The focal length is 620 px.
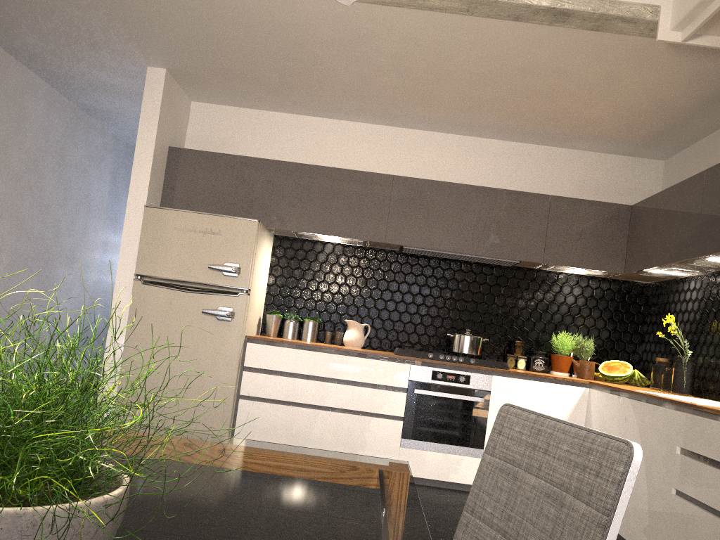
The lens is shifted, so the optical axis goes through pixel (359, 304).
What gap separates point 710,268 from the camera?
3.97 meters

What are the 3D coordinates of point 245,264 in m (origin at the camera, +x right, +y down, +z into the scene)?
(-0.80, -0.28, 4.38)

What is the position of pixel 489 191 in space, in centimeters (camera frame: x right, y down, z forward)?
(99, -86, 473)

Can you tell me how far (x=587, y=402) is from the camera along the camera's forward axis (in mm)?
4392

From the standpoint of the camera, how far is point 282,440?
4421mm

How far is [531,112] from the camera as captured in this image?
14.5 ft

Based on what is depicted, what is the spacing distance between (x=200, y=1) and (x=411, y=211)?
6.73 feet

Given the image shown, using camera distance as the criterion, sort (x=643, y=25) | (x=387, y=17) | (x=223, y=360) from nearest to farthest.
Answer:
(x=643, y=25), (x=387, y=17), (x=223, y=360)

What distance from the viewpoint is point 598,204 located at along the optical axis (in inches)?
186

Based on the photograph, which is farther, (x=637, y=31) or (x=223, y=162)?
(x=223, y=162)

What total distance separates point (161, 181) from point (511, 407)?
407 cm

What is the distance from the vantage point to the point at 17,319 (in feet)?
17.1

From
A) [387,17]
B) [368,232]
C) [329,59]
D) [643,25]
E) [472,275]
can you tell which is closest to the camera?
[643,25]

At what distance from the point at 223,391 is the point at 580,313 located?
286cm

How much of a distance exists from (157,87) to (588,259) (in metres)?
3.43

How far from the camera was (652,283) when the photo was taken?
4.97 meters

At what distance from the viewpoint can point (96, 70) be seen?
4747 millimetres

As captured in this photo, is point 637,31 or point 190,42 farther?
point 190,42

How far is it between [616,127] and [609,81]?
31.5 inches

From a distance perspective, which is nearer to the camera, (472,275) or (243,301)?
(243,301)

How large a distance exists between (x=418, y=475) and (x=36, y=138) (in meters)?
4.09

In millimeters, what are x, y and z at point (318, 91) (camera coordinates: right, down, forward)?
(-307, -1562, 4562)

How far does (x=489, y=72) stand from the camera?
387 cm
